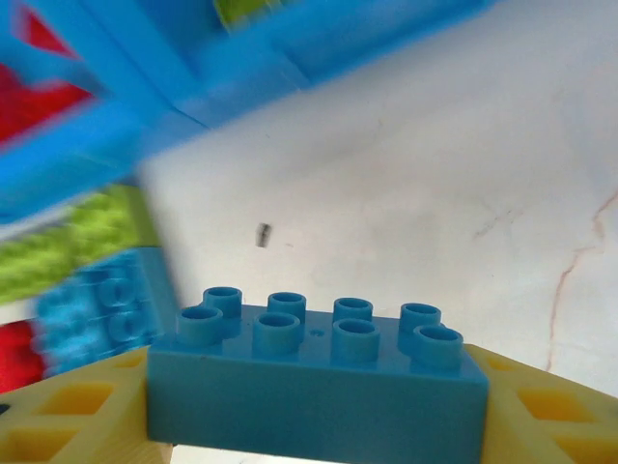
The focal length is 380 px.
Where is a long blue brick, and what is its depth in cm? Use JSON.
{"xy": [351, 389], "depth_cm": 6.5}
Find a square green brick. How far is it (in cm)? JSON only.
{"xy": [112, 222], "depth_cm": 17.3}
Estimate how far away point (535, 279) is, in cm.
14.9
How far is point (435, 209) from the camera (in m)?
0.16
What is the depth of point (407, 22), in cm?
12.8
